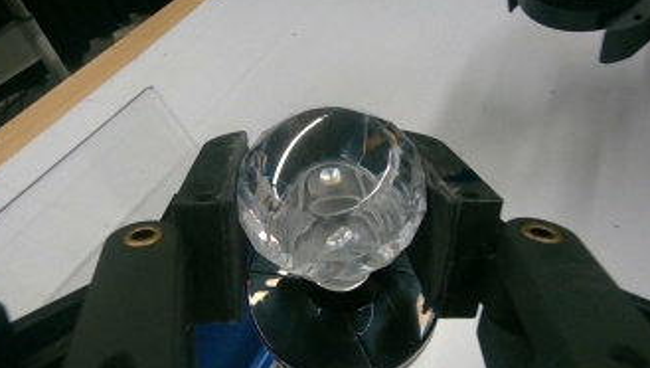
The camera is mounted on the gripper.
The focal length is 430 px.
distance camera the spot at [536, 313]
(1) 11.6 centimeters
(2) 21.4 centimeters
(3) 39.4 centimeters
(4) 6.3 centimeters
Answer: 4
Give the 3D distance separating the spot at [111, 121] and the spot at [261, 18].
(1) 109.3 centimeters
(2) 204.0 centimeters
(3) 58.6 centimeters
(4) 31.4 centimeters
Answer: 4
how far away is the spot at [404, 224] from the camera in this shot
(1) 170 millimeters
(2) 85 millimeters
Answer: 2
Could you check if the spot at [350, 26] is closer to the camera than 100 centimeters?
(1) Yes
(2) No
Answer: 1
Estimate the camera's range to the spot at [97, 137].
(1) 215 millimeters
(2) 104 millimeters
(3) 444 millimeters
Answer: 1
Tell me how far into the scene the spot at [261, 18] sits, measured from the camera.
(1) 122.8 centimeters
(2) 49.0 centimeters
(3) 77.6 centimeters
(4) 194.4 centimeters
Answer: 2
